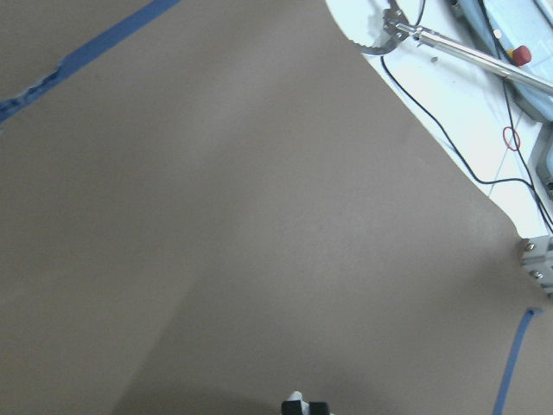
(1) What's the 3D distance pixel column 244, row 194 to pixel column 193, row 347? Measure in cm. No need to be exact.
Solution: Around 10 centimeters.
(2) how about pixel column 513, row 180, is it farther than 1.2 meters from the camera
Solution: Nope.
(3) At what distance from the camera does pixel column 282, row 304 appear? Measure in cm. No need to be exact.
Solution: Around 26 centimeters.
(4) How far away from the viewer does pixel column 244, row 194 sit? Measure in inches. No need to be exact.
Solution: Around 10 inches.
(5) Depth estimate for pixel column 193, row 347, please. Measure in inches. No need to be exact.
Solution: Around 9 inches.
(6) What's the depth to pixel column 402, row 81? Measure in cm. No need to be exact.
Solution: Around 54 centimeters.
